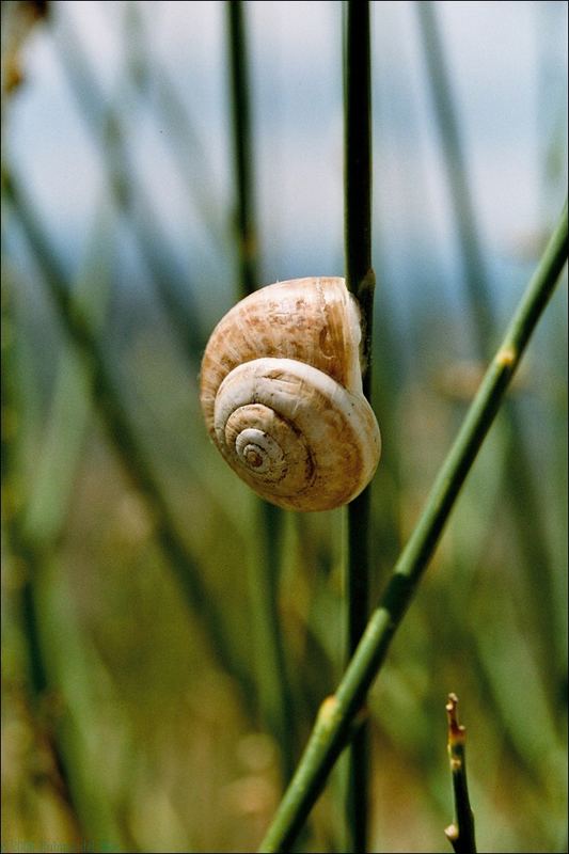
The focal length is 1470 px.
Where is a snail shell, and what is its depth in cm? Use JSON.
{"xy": [293, 394], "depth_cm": 11.0}
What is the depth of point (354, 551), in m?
0.103
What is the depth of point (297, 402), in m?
0.110
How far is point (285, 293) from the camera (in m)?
0.109
